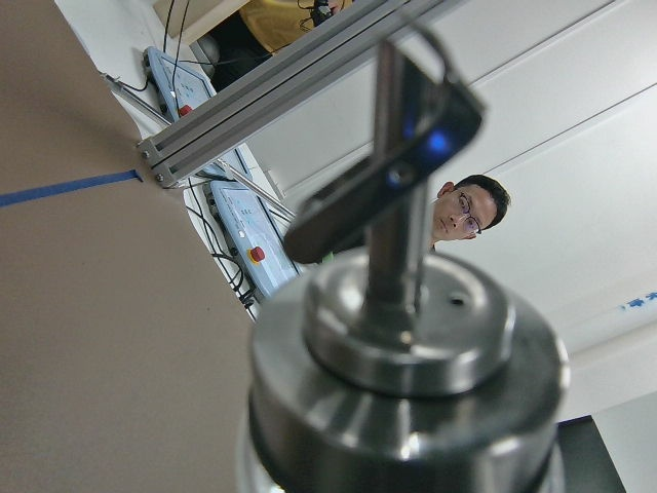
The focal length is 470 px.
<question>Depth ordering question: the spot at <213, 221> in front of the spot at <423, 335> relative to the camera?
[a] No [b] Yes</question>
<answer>[a] No</answer>
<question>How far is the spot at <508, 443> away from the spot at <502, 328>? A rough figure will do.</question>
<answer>1 in</answer>
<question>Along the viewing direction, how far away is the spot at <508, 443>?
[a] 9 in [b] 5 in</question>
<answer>[b] 5 in</answer>
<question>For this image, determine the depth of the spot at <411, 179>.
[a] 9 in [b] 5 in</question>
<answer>[b] 5 in</answer>
